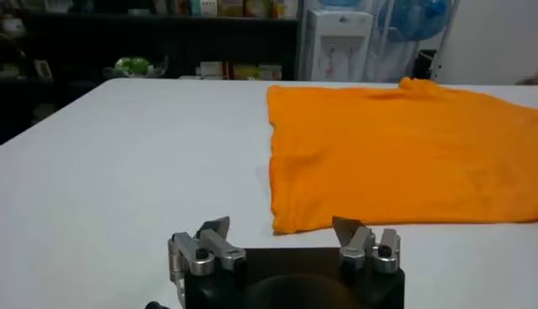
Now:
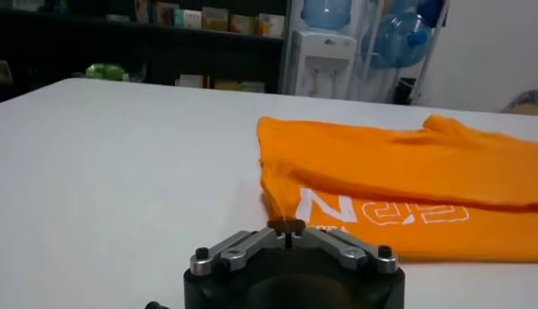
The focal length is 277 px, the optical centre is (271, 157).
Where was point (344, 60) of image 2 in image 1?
[359, 37]
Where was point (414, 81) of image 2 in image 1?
[434, 52]
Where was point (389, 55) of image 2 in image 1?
[407, 28]
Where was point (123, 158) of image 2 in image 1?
[169, 147]
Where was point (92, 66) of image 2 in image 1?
[120, 60]
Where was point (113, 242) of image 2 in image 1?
[173, 209]
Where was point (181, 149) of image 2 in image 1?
[213, 138]
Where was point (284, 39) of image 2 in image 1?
[299, 20]
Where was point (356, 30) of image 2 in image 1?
[372, 4]
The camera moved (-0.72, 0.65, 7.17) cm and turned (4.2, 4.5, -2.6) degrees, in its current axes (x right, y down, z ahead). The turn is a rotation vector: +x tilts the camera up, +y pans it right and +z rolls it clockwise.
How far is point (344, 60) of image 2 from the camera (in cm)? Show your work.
Match in image 1: (359, 37)
Lens distortion: small
Without the rotation = (359, 37) rotated by (-4.2, -4.5, 2.6) degrees = (338, 66)
Shift in x = 338 − 344 = -6 px, too small to triangulate
Estimated depth ≈ 144.9 cm
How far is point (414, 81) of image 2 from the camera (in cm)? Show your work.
Match in image 1: (434, 52)
Lens distortion: small
Without the rotation = (434, 52) rotated by (-4.2, -4.5, 2.6) degrees = (406, 85)
Shift in x = 406 − 414 = -8 px, too small to triangulate
Estimated depth ≈ 177.4 cm
